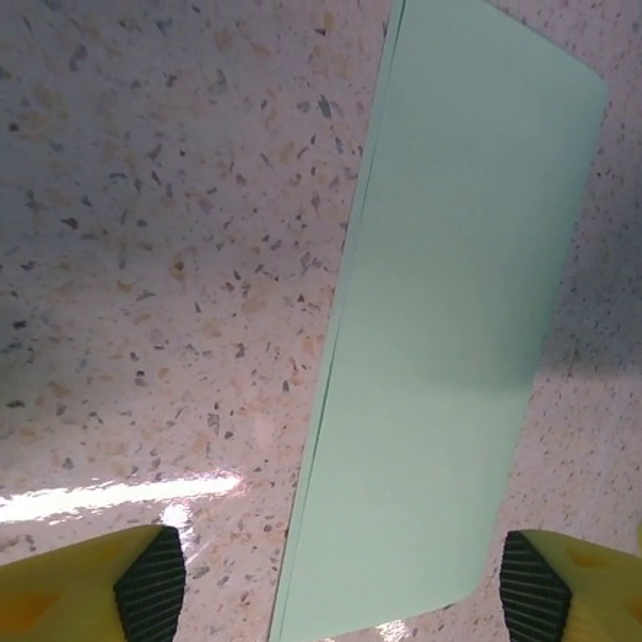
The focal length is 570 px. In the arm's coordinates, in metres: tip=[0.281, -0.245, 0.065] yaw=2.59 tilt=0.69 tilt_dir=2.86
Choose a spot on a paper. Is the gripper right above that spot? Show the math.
Paper: pixel (484, 136)
Where the gripper would land: (200, 436)
Offset right in the image ≈ 0.094 m
Offset up in the image ≈ 0.071 m
Image right, in the arm's axes = (cos(yaw), sin(yaw)) = (cos(2.59), sin(2.59)) = (-0.852, 0.524)
Image up, in the arm's axes = (-sin(yaw), cos(yaw)) = (-0.524, -0.852)
Move = offset right × image right + offset up × image up = 0.094 × (-0.852, 0.524) + 0.071 × (-0.524, -0.852) = (-0.117, -0.011) m
Goal = tip + move = (0.281, -0.245) + (-0.117, -0.011) = (0.164, -0.256) m
Distance to move = √((-0.117)² + (-0.011)²) = 0.118 m
Lined up (within 0.02 m)? 0.118 ≥ 0.02, so no
